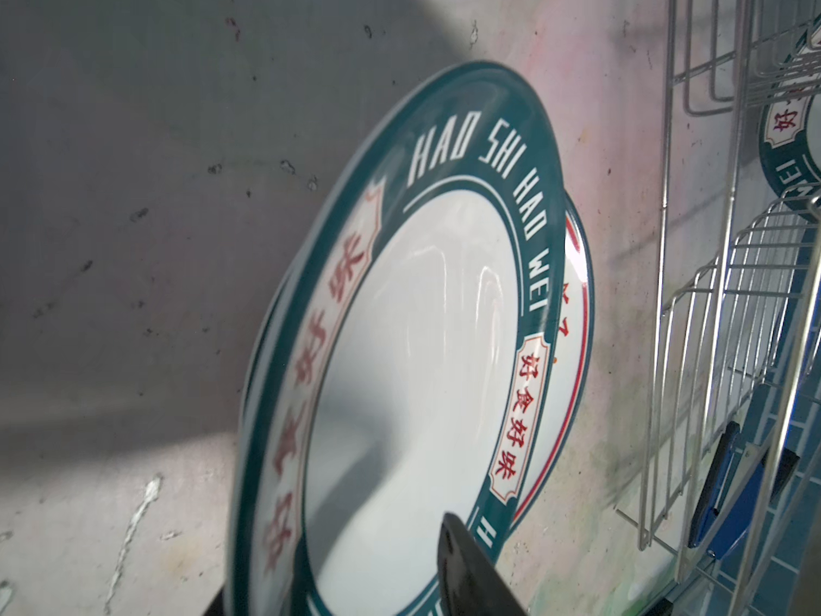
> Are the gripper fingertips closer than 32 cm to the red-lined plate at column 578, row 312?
yes
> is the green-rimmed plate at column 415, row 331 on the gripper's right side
yes
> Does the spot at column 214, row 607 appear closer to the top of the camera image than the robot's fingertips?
No.
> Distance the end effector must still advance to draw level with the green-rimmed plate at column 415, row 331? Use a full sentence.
Only counting the approach direction, the green-rimmed plate at column 415, row 331 is forward of the fingertip plane by 5 cm.
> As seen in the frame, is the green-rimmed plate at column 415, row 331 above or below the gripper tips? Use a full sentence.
In the frame, the green-rimmed plate at column 415, row 331 is above the gripper tips.
